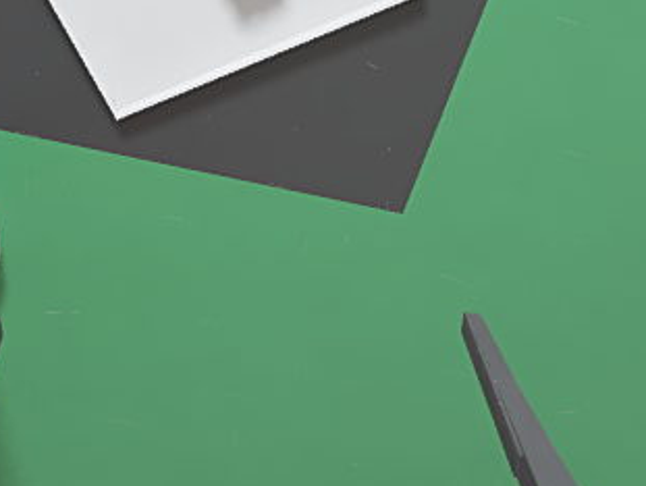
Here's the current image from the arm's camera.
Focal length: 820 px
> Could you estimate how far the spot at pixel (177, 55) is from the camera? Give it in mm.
450
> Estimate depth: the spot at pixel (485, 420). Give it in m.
0.640
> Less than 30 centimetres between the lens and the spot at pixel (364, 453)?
No
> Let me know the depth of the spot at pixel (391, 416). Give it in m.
0.630
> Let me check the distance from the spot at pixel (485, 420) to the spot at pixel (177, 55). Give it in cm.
36.0
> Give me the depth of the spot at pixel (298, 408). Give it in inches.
24.3
